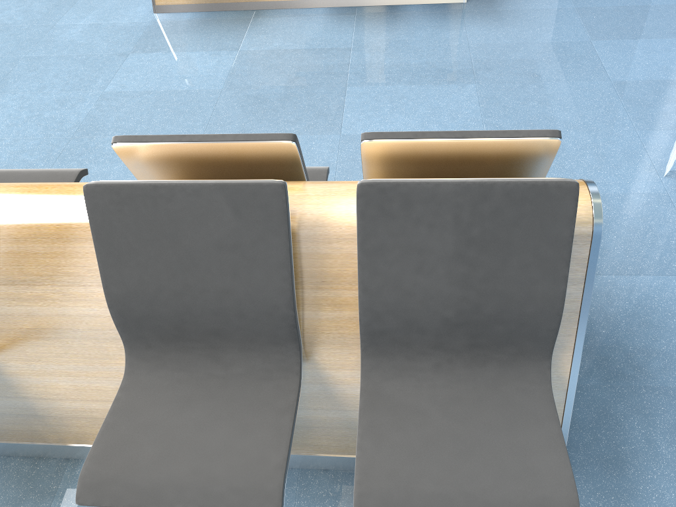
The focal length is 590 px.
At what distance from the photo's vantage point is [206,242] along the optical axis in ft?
4.64

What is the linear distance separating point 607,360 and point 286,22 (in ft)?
10.3

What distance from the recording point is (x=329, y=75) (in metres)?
3.51

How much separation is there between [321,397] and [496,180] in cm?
79

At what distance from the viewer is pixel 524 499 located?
1.28 metres

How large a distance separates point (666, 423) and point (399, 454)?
3.21 ft

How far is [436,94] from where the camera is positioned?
3273 mm

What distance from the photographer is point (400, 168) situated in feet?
5.14

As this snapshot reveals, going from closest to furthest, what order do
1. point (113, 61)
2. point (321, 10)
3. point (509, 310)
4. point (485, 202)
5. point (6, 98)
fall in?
point (485, 202), point (509, 310), point (6, 98), point (113, 61), point (321, 10)

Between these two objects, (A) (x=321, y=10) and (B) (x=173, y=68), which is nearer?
(B) (x=173, y=68)

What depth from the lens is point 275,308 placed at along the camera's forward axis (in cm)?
147

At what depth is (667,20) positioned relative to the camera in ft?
12.2

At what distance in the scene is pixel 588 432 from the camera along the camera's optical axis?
5.94 feet

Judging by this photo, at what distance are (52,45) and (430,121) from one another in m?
2.76

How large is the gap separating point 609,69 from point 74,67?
130 inches

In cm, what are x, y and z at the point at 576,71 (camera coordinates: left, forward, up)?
(-137, 335, 104)

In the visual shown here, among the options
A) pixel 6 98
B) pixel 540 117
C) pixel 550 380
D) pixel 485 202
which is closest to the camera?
pixel 485 202

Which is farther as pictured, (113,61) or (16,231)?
(113,61)

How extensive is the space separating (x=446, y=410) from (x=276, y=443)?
431 mm

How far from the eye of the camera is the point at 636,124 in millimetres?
2948

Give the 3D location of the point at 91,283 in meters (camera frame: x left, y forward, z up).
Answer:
(0.66, 1.58, -0.08)

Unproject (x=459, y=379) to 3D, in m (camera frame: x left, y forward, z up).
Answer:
(-0.32, 1.53, -0.33)
